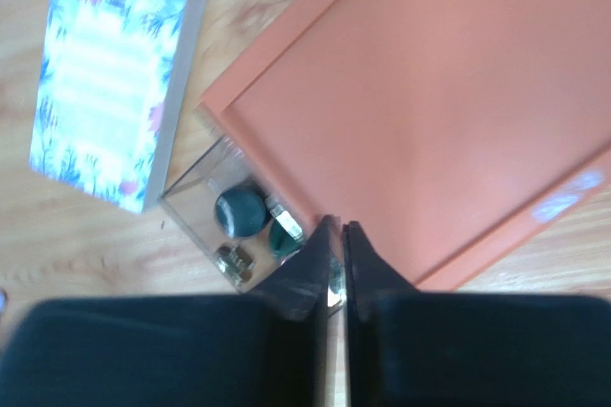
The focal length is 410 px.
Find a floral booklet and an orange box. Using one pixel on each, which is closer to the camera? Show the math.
Floral booklet: at (124, 18), depth ≈ 34.4 cm
Orange box: at (463, 82), depth ≈ 19.5 cm
Compare the depths: 19.5 < 34.4
Closer to the camera: orange box
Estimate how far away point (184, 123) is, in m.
0.378
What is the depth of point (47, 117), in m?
0.376
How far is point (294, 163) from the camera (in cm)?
21.6
